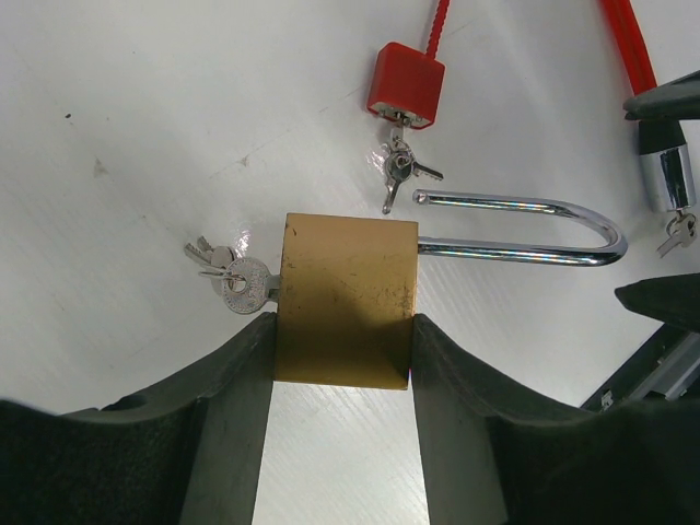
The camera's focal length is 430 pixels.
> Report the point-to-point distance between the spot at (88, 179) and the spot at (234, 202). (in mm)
61
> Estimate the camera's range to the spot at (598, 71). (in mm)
264
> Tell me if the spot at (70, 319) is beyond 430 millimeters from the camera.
no
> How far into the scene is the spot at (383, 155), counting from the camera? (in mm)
222
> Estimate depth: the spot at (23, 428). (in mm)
36
